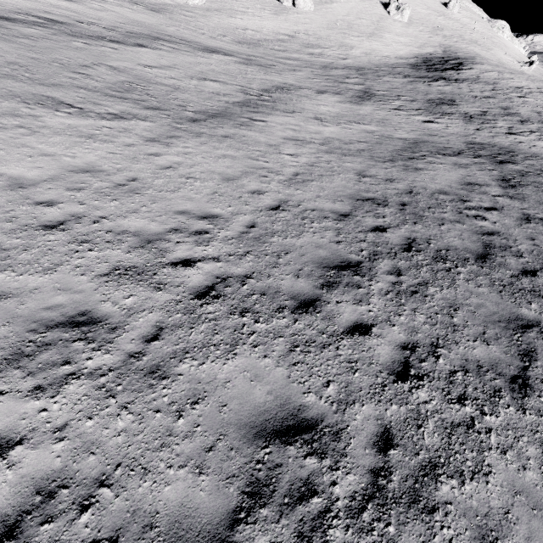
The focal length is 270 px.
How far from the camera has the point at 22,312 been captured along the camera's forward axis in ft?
15.8

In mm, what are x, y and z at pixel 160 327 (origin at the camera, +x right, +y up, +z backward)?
(-2050, -1045, -5027)

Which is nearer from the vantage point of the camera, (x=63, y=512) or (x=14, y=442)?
(x=63, y=512)

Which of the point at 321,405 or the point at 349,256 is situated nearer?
the point at 321,405

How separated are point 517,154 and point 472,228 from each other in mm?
11157

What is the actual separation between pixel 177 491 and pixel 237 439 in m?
0.91

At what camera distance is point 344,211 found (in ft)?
29.5

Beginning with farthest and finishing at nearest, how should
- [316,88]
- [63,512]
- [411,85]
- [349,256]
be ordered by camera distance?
[411,85] → [316,88] → [349,256] → [63,512]

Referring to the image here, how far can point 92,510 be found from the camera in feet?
10.3

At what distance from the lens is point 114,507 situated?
10.4ft

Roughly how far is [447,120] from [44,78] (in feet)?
81.5

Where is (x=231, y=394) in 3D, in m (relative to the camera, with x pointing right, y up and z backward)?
(-0.63, -1.94, -4.27)

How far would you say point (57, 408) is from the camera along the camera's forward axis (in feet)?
12.7

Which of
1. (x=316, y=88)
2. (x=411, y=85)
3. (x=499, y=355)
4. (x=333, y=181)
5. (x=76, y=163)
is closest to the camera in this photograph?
(x=499, y=355)

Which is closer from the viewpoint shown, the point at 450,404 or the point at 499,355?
the point at 450,404

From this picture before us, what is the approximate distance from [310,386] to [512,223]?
33.0 ft

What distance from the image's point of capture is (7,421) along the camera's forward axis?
366cm

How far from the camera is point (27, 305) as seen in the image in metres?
4.92

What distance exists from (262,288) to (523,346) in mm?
5538

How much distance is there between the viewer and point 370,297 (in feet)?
20.3

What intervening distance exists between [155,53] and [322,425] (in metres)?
27.2

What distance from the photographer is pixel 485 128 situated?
19.3 metres

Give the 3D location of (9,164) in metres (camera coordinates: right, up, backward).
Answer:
(-7.54, 3.09, -7.82)
